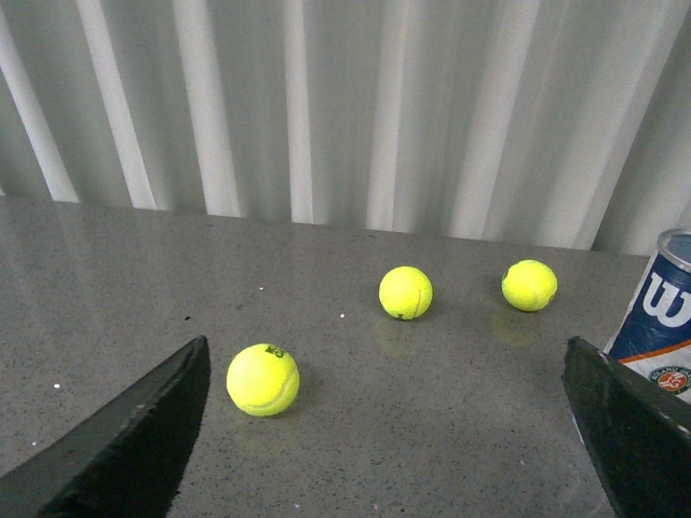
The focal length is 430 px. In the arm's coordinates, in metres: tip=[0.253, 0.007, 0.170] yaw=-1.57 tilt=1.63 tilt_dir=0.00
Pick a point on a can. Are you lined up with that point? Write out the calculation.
Can: at (661, 312)
Going straight down, the gripper lands: below the image
Gap right in the image ~ 0.223 m
Gap up in the image ~ 0.177 m
Image right, in the arm's axes = (cos(yaw), sin(yaw)) = (cos(-1.57), sin(-1.57)) = (0.001, -1.000)
Image up, in the arm's axes = (-sin(yaw), cos(yaw)) = (1.000, 0.001)
Move = gap right * image right + gap up * image up = 0.223 * (0.001, -1.000) + 0.177 * (1.000, 0.001) = (0.177, -0.223) m
Target = tip + move = (0.253, 0.007) + (0.177, -0.223) = (0.430, -0.216) m
Length of the move = sqrt(0.177**2 + (-0.223)**2) = 0.285 m
Lined up (within 0.02 m)? 0.285 >= 0.02, so no
